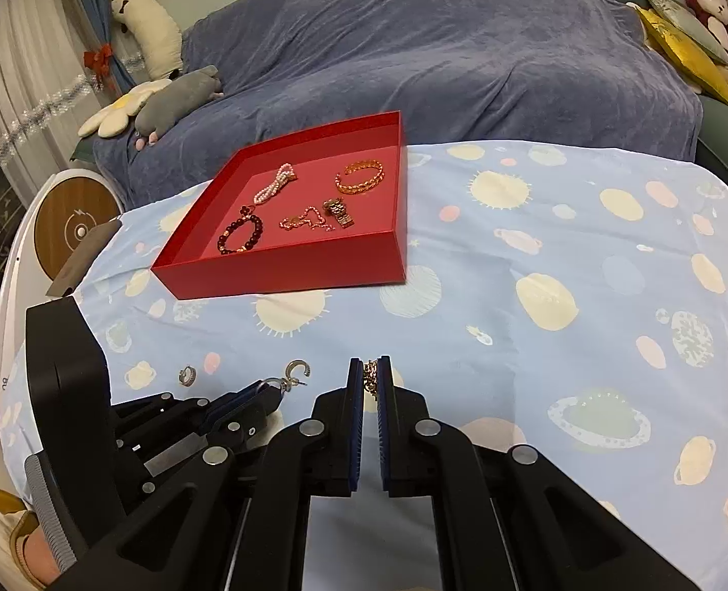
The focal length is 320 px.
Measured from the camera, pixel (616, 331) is 0.16 meters away.
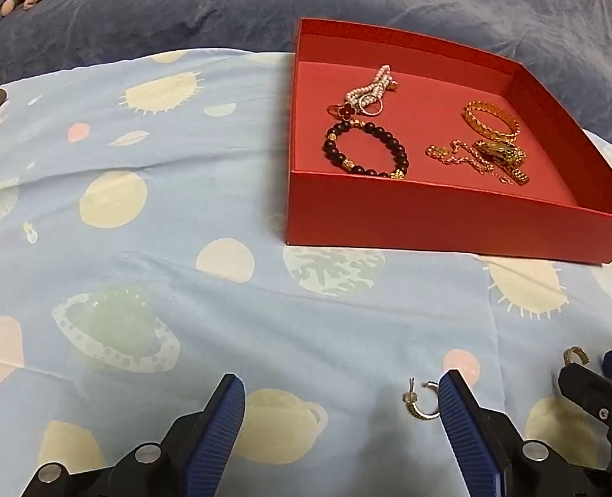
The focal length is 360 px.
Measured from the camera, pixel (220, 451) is 0.09 meters away.
